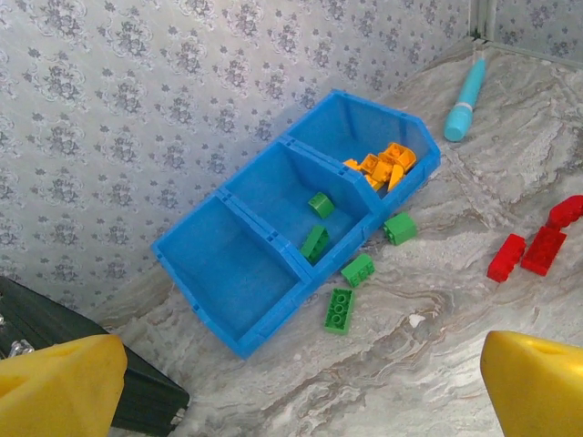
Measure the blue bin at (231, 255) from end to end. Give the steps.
Actual size ≈ 45.7 cm
Edge pixels: (192, 307), (413, 116)
Size in the image = √((413 − 192)² + (307 − 116)²) = 292 px
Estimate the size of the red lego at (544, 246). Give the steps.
Actual size ≈ 6.7 cm
Edge pixels: (532, 270), (554, 228)
Size in the image = √((554 − 532)² + (270 − 228)²) = 47 px
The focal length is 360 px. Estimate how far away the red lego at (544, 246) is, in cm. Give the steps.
Distance from the camera = focal length × actual size / size in the image = 360 × 6.7 / 47 = 51.3 cm
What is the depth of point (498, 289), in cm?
49.0
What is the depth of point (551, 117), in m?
0.630
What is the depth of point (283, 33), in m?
0.633
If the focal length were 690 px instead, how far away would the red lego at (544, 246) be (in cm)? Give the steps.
Distance from the camera = focal length × actual size / size in the image = 690 × 6.7 / 47 = 98.4 cm
